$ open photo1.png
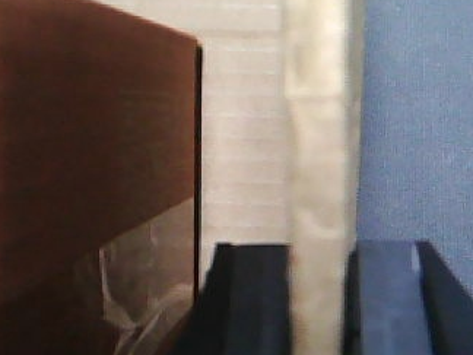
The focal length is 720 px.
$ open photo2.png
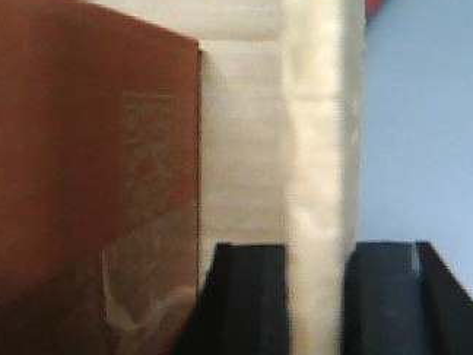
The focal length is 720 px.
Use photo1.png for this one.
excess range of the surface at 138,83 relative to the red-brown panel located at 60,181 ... 3.8 centimetres
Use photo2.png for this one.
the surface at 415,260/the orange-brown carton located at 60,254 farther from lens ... The orange-brown carton located at 60,254
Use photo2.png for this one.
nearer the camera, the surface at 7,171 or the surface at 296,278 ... The surface at 296,278
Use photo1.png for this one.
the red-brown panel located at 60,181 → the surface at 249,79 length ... 14.5 centimetres
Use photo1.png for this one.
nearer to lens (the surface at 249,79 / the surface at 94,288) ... The surface at 94,288
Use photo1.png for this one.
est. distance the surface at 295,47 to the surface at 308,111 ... 0.8 centimetres
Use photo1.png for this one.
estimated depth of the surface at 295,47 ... 8.4 centimetres
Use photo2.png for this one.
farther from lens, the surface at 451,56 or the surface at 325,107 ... The surface at 451,56
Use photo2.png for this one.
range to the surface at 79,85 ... 17.1 centimetres
